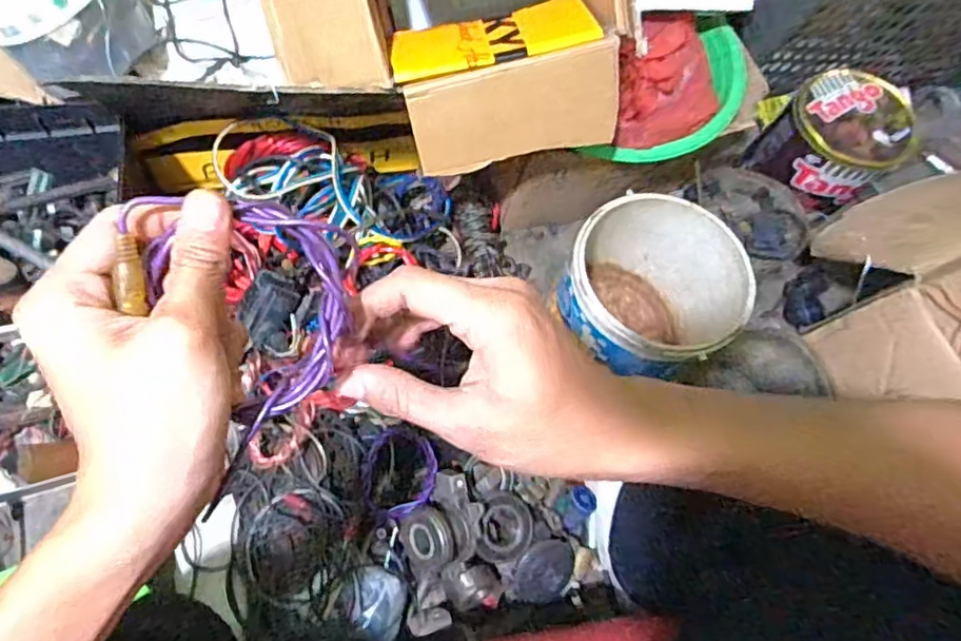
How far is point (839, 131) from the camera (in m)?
0.77
